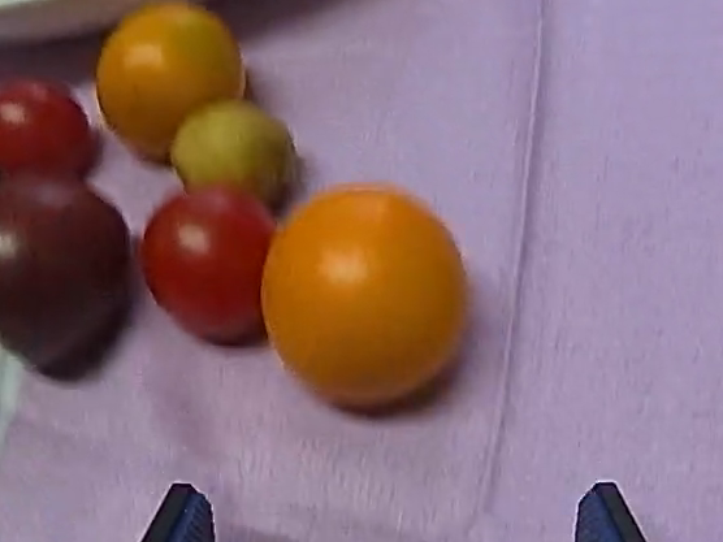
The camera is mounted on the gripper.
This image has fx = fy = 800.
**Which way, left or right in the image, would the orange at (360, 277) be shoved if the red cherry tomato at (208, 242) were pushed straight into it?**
right

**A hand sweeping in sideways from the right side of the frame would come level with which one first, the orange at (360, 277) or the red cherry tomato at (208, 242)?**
the orange

